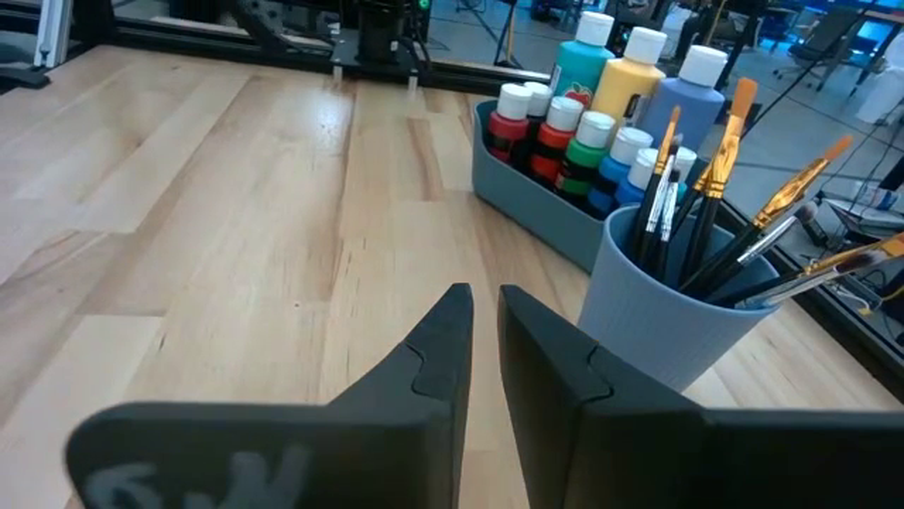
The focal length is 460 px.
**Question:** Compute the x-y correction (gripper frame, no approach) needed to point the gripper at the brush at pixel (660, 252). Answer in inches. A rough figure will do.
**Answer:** 4 inches to the right; 1 inch down

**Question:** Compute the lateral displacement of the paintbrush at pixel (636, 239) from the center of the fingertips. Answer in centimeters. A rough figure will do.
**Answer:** 9 centimeters to the right

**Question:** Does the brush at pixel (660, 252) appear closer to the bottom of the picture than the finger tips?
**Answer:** no

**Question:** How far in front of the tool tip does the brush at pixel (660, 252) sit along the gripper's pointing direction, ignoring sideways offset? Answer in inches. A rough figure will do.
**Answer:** approximately 5 inches

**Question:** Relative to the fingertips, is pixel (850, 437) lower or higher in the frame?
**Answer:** lower

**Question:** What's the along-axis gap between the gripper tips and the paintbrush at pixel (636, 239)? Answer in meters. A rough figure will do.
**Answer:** approximately 0.13 meters

